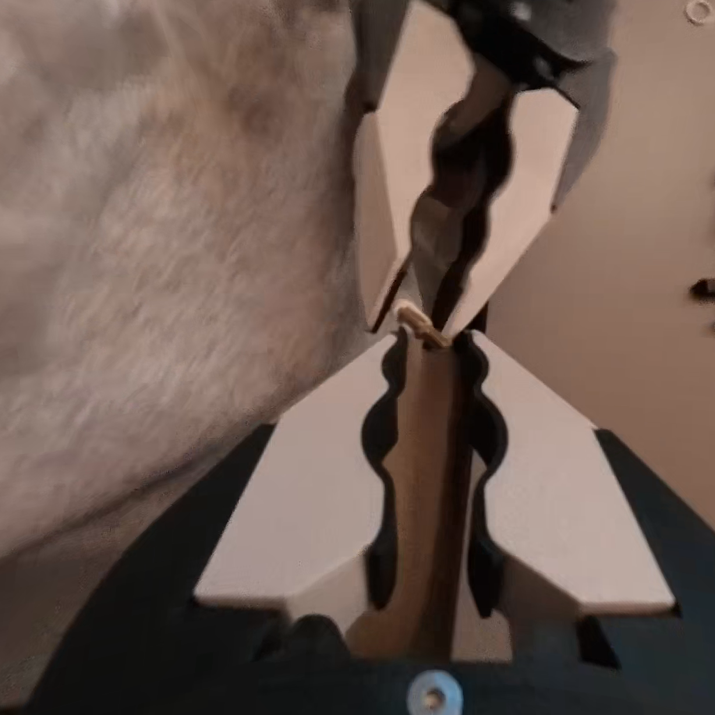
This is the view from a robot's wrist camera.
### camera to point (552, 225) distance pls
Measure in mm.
Estimated at 252 millimetres.

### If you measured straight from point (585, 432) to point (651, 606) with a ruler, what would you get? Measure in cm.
Around 3.6 centimetres, point to point.

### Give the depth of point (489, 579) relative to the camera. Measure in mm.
Maybe 70 millimetres.

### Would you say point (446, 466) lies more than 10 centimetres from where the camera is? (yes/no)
Yes

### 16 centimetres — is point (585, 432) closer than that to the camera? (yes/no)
Yes

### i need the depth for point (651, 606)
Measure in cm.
It's about 5.5 centimetres away.

